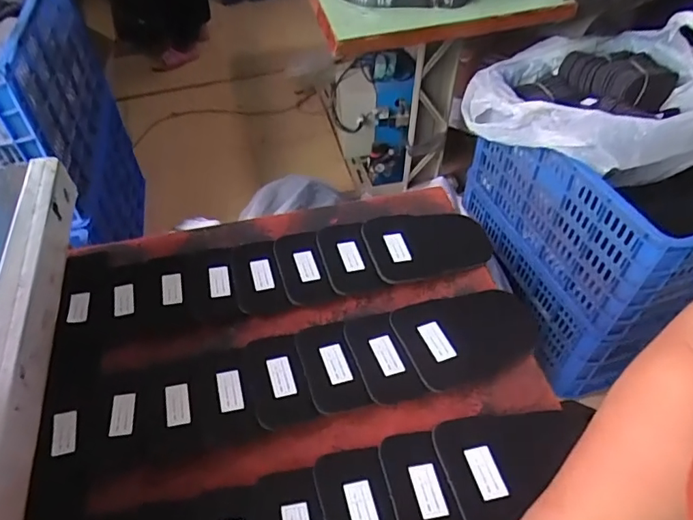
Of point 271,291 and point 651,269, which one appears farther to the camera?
point 651,269

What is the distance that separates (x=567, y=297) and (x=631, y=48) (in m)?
0.601

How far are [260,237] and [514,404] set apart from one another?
0.329m

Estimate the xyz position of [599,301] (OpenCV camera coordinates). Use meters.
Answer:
(0.513, 0.086, 1.104)

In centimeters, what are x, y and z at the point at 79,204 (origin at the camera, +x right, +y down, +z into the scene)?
(-65.5, -13.6, 121.8)

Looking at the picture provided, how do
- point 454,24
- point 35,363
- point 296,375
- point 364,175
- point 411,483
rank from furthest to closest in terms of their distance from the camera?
point 364,175 > point 454,24 > point 296,375 > point 411,483 > point 35,363

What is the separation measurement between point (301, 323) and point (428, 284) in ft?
0.464

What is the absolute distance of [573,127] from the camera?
102.5 cm

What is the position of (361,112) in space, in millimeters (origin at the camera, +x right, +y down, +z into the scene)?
(41, -442, 1561)

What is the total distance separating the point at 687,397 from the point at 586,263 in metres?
0.811

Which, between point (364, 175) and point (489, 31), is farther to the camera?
point (364, 175)

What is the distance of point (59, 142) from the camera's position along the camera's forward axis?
1.093 metres

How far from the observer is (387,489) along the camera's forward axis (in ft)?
1.383

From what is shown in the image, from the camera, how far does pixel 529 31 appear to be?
45.75 inches

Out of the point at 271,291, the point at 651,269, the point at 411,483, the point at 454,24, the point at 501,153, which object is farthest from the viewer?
the point at 501,153

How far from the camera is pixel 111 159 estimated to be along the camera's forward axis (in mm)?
1461

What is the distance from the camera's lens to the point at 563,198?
3.712 ft

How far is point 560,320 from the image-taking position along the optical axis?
4.108ft

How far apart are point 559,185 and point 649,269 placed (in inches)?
10.21

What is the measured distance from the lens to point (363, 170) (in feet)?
5.645

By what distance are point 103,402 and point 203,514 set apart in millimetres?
150

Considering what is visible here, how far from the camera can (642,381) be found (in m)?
0.378

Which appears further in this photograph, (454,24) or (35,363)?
(454,24)
